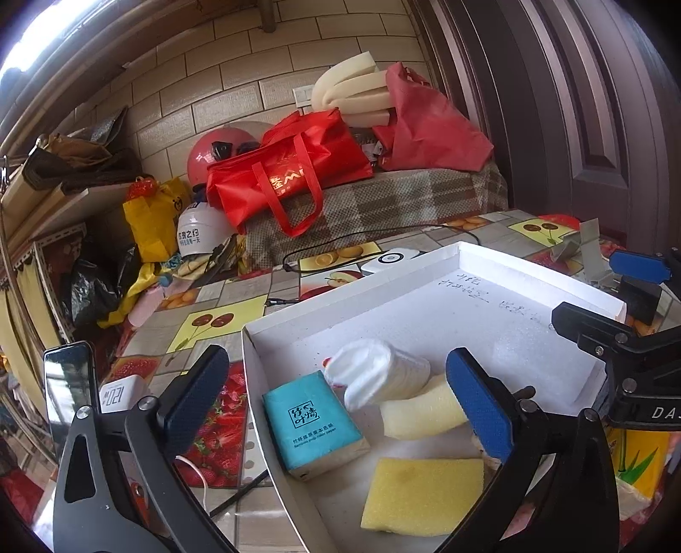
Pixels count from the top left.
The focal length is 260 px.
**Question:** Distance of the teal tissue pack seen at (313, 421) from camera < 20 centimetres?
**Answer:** yes

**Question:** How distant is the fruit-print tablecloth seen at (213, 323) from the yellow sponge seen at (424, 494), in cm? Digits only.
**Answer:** 36.8

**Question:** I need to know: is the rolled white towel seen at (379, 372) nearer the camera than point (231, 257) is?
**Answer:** yes

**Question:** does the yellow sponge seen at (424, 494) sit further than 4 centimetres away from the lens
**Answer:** yes

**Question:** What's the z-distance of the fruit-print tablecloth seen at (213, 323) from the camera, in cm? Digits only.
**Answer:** 37.1

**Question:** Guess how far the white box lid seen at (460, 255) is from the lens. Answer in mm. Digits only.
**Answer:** 337

